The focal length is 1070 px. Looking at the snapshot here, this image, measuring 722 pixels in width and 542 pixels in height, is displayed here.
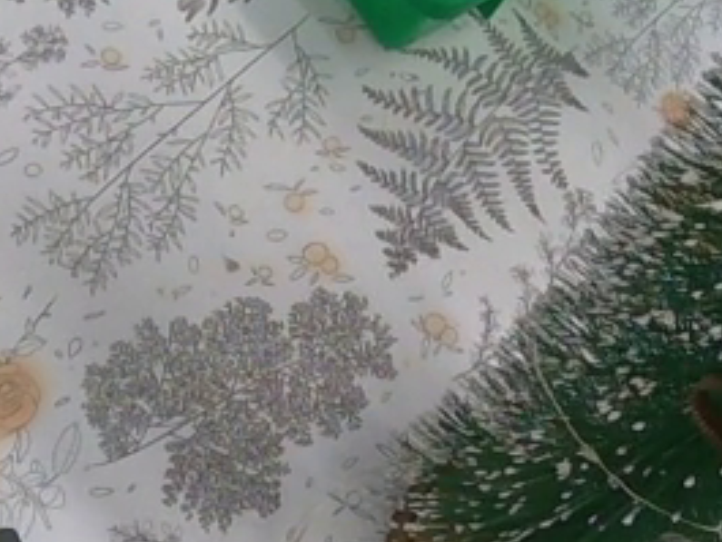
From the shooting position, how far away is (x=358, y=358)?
0.446 meters

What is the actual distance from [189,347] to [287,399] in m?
0.045

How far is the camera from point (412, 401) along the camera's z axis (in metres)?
0.447

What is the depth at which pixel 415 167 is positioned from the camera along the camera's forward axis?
19.21 inches

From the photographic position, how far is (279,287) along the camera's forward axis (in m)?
0.445

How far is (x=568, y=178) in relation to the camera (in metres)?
0.514

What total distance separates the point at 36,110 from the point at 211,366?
0.411 feet

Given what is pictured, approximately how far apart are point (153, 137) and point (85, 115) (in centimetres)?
2.8

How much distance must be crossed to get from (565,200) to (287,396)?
0.170m

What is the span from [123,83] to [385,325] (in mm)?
149

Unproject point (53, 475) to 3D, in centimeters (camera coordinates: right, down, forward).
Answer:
(-11.5, 7.6, 38.8)

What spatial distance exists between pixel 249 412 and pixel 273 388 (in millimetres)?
15

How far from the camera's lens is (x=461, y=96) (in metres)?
0.509

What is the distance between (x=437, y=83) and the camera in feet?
1.665

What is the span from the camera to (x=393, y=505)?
0.427 metres

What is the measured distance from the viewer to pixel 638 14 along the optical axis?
56.4 centimetres

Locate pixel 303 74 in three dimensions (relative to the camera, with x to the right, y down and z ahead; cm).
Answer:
(-2.6, -8.5, 48.5)

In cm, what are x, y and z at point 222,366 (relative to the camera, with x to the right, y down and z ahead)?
(-5.6, 3.9, 42.5)
